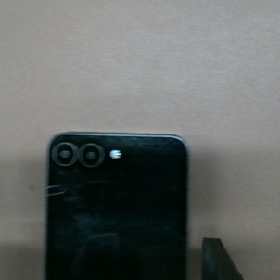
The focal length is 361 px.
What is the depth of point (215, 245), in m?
0.139
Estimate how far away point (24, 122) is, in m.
0.198
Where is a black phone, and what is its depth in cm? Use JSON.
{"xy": [117, 219], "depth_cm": 17.7}
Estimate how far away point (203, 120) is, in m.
0.187
